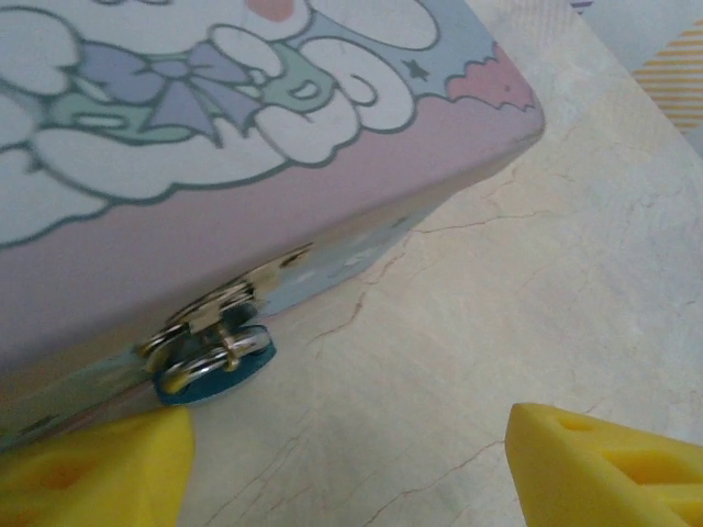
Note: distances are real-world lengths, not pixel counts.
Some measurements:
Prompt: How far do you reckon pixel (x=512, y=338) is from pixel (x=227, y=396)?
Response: about 5 inches

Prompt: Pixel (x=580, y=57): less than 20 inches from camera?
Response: yes

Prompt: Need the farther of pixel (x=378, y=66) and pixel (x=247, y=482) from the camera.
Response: pixel (x=247, y=482)

